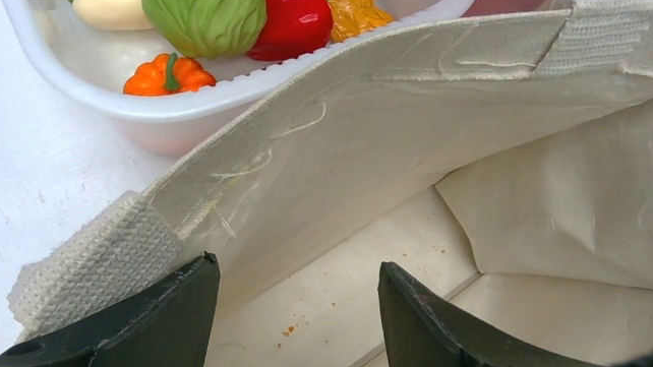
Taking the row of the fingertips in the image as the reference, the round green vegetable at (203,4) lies above it.
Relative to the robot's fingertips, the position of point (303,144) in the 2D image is higher.
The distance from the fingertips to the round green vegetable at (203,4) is 0.257 metres.
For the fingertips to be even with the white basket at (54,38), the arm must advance 0.202 metres.
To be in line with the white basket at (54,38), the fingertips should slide 0.174 metres to the left.
